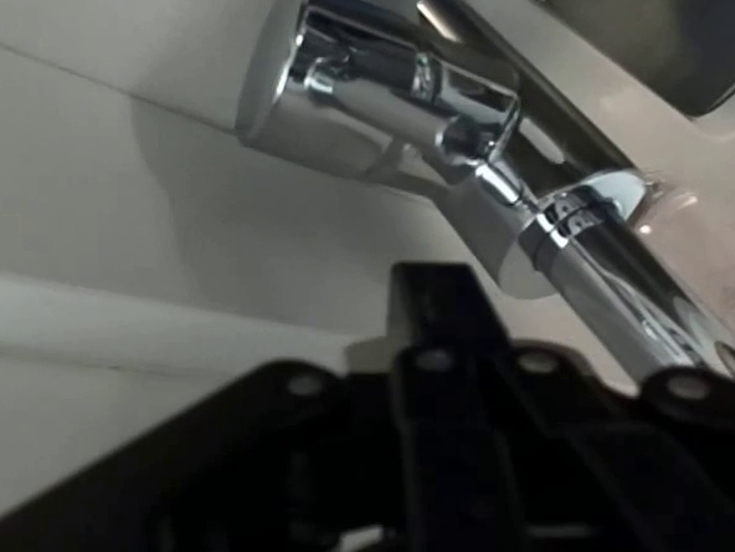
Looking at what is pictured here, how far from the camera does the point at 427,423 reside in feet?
0.356

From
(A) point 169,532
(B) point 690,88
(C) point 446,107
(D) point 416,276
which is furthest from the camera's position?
(B) point 690,88

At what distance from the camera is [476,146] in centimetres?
26.5

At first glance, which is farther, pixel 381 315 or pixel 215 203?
pixel 381 315

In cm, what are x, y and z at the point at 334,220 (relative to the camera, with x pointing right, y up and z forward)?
(-1.2, 2.0, 33.2)

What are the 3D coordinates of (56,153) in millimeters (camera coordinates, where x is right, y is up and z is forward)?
(-83, 32, 233)

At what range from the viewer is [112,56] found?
275 mm

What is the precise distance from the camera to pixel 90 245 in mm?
214

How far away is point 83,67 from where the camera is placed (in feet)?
0.894

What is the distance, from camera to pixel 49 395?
0.660ft

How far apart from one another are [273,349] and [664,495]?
0.168 meters

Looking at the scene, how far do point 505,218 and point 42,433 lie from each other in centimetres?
14.5

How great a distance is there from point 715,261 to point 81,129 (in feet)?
1.135

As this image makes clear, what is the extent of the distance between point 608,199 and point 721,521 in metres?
0.188

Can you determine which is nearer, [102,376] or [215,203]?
[102,376]

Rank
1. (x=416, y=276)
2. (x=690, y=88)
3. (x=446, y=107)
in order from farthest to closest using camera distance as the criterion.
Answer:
(x=690, y=88) → (x=446, y=107) → (x=416, y=276)

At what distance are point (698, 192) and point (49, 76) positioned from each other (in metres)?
0.419

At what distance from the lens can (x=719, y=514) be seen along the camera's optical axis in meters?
0.096

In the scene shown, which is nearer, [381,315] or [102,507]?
[102,507]

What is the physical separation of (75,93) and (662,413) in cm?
20.2

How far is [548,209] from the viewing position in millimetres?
268

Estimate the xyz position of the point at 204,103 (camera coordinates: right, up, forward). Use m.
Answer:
(-0.057, 0.060, 0.309)

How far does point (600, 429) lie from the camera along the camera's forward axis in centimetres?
10.9
